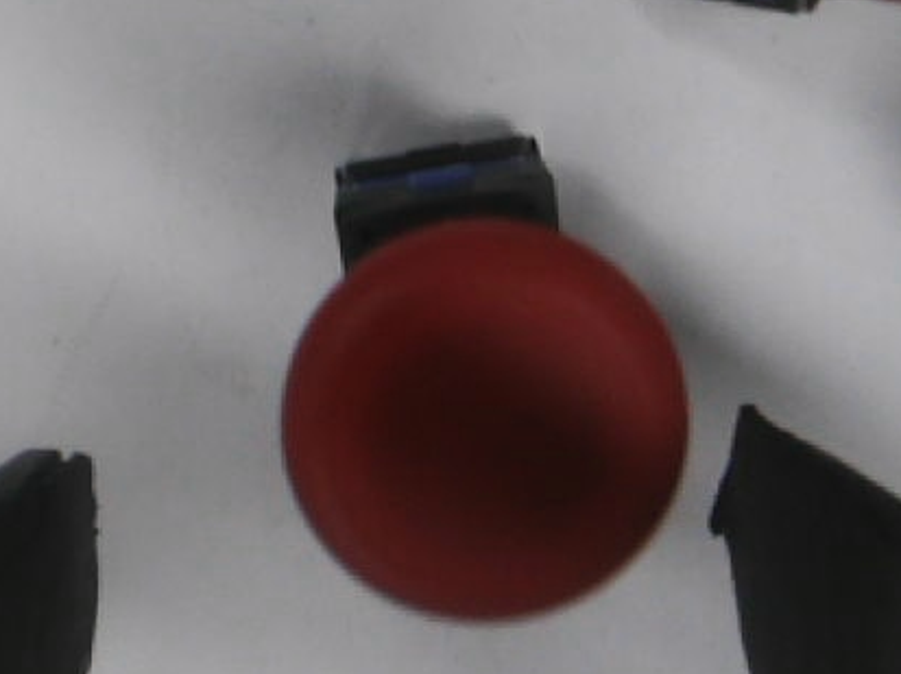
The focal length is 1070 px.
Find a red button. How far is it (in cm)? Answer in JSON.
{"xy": [485, 400], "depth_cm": 10.0}
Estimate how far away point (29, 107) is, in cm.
16.8
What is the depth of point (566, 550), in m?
0.103
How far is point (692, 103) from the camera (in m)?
0.169
